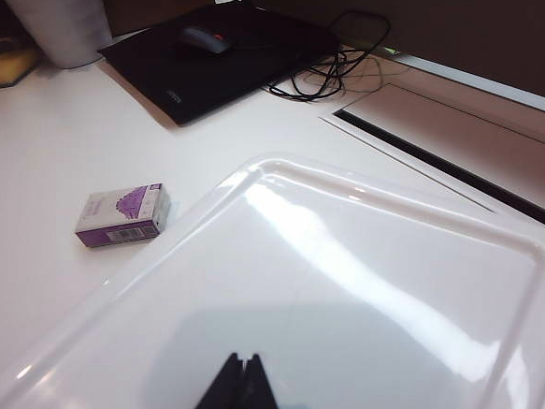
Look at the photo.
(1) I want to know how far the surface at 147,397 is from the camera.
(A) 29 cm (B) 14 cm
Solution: (A)
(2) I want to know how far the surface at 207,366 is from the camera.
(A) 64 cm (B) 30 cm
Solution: (B)
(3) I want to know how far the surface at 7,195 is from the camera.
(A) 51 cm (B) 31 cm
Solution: (A)
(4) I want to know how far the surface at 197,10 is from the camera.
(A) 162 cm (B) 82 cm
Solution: (B)
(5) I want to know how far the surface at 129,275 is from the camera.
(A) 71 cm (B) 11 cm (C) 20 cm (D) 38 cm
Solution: (D)
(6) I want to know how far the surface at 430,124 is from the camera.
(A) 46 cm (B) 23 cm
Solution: (A)
